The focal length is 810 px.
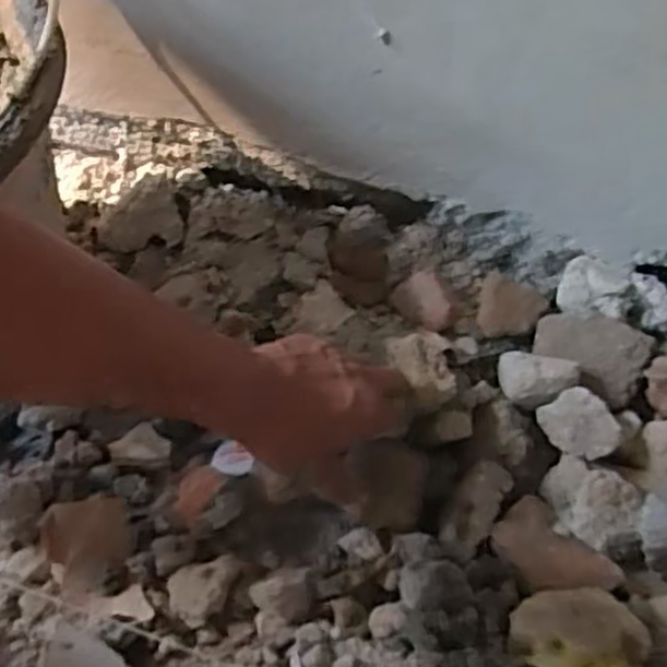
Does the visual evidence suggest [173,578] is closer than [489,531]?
Yes

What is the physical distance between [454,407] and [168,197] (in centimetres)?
27.8

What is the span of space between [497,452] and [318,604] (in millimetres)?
157

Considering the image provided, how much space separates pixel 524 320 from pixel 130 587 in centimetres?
32.4

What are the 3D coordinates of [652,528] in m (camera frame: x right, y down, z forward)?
(0.189, 0.115, 0.501)

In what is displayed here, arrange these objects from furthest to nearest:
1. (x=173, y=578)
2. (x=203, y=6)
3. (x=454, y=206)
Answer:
(x=454, y=206)
(x=203, y=6)
(x=173, y=578)

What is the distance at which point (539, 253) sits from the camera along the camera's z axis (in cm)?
60.9

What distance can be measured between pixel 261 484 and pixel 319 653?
0.103 m

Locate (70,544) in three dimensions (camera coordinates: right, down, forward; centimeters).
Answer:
(-15.1, 12.0, 46.8)

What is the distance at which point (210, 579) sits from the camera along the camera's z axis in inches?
18.31

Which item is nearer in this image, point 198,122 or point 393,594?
point 393,594

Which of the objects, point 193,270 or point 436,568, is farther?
point 193,270

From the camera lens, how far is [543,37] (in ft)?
1.540

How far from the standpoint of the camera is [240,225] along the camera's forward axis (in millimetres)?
623

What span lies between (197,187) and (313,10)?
19.8 cm

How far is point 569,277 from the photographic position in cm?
60.8

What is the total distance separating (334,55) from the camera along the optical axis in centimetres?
52.2

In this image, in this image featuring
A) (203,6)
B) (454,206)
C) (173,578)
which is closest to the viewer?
(173,578)

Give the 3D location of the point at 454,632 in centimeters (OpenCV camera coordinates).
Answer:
(6.8, 16.8, 47.6)

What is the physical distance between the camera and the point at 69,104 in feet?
2.066

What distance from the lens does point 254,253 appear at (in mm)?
616

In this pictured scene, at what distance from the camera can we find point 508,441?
1.805 feet

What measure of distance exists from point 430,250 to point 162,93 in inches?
9.39
